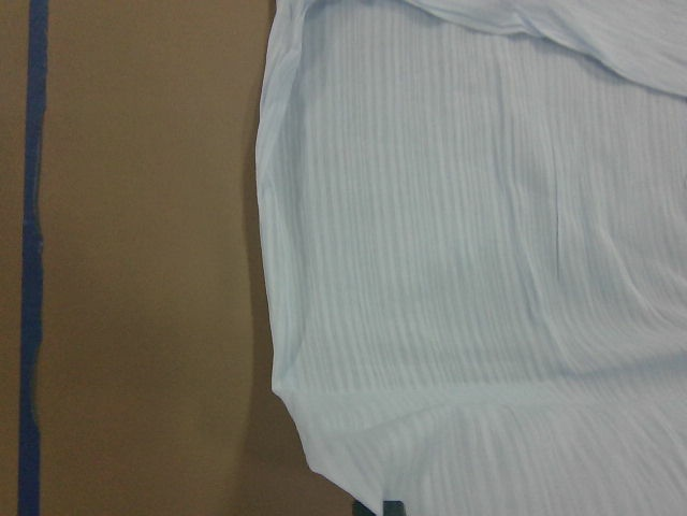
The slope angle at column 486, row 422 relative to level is 29°.
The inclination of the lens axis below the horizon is 79°.
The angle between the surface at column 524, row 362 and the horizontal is 6°.
